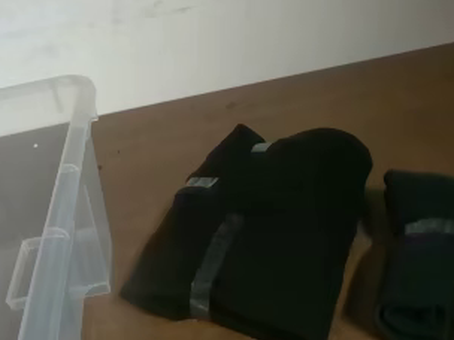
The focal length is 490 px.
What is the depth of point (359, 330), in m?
0.29
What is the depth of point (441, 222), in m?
0.30
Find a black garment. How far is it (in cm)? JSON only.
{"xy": [285, 197], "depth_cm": 33.5}
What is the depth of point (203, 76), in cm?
62.7
